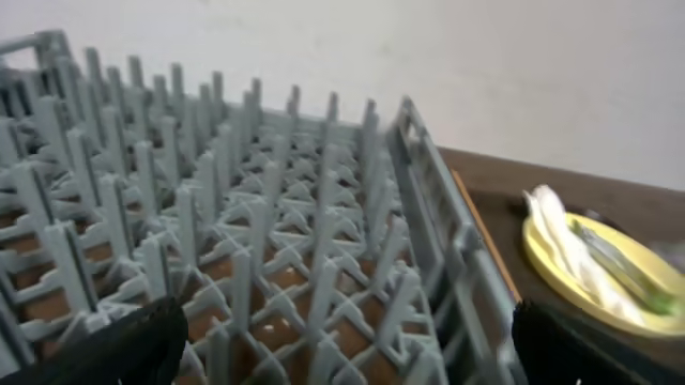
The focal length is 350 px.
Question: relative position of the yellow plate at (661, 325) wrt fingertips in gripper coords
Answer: Right by 320mm; down by 201mm; forward by 184mm.

